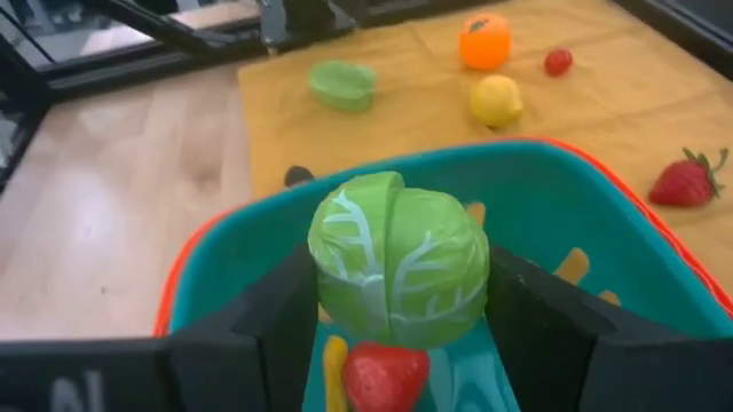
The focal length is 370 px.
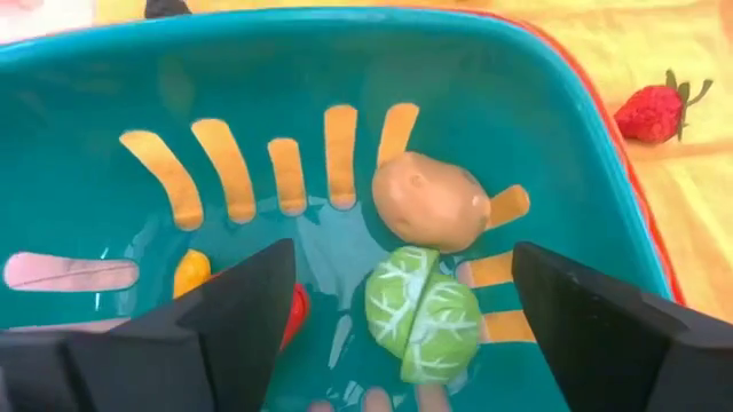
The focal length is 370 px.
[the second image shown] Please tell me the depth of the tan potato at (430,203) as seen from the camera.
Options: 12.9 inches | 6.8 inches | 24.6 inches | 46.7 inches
6.8 inches

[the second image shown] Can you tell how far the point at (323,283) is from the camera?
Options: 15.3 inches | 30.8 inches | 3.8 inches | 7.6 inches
7.6 inches

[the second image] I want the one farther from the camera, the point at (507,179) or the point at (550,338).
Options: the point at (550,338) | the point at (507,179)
the point at (507,179)

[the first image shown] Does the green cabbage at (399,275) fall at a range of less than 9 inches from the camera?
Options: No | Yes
Yes

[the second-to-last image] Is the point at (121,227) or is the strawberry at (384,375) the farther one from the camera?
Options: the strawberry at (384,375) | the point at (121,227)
the point at (121,227)

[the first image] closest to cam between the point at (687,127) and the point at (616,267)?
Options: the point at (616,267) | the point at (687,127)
the point at (616,267)

